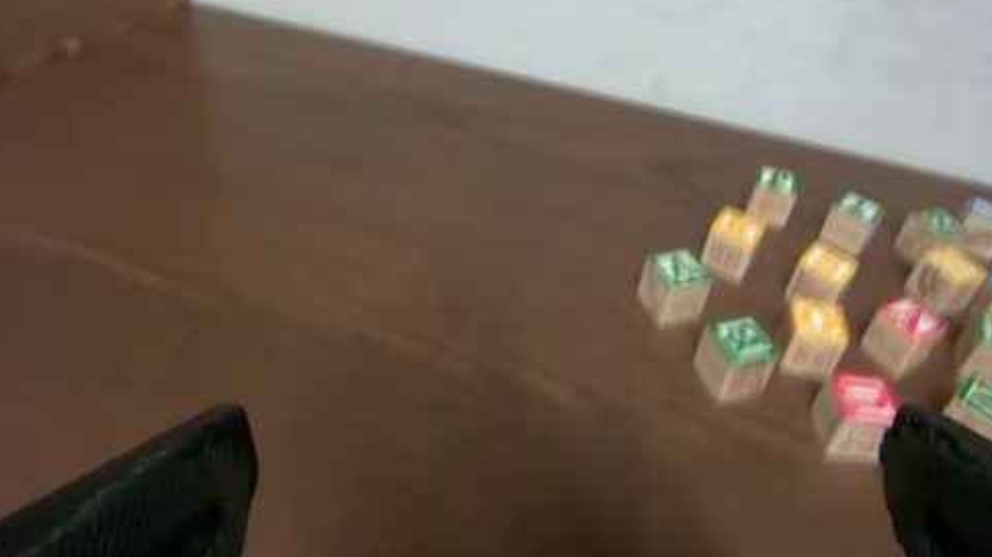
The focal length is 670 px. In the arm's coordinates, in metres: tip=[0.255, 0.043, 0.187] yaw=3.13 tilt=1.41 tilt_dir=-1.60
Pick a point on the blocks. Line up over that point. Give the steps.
Blocks: at (902, 336)
Going straight down, the gripper lands: below the picture
Error right in the picture ~ 0.220 m
Error up in the picture ~ 0.210 m
Picture right, in the arm's axes = (cos(yaw), sin(yaw)) = (cos(3.13), sin(3.13)) = (-1.000, 0.012)
Picture up, in the arm's axes = (-sin(yaw), cos(yaw)) = (-0.012, -1.000)
Move = error right * picture right + error up * picture up = 0.220 * (-1.000, 0.012) + 0.210 * (-0.012, -1.000) = (-0.223, -0.207) m
Target = tip + move = (0.255, 0.043) + (-0.223, -0.207) = (0.032, -0.164) m
Distance to move = sqrt((-0.223)**2 + (-0.207)**2) = 0.304 m
Lined up already (within 0.02 m)? 0.304 >= 0.02, so no
